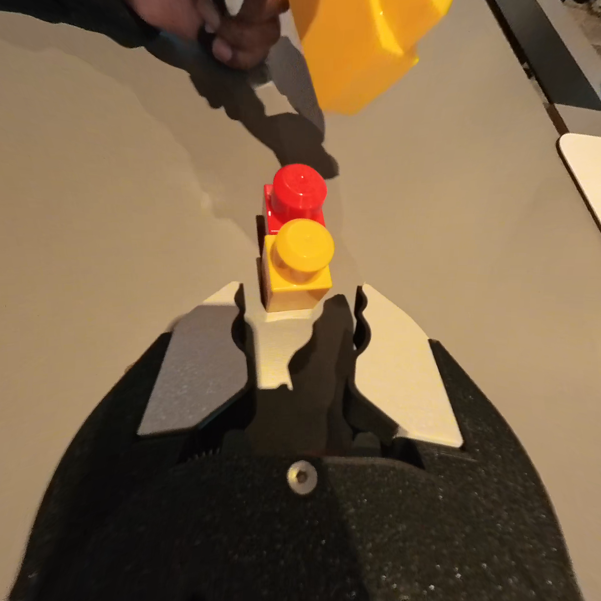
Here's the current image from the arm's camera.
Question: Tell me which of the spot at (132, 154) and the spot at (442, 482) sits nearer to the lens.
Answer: The spot at (442, 482).

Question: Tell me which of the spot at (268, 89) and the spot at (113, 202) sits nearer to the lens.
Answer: The spot at (113, 202).

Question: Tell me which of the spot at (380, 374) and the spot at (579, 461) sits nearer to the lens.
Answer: The spot at (380, 374).

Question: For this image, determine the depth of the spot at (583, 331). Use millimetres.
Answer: ~202 mm.

